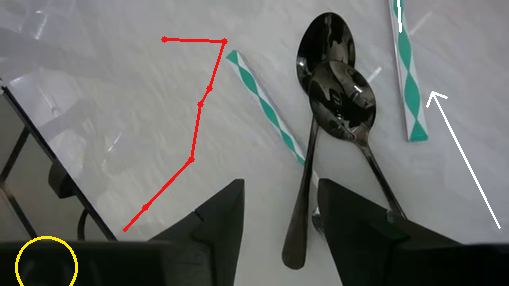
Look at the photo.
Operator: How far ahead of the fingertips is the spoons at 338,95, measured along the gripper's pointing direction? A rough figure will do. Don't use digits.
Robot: three inches
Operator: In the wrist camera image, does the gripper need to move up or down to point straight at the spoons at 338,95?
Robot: up
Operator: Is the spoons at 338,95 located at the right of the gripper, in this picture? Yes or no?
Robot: yes
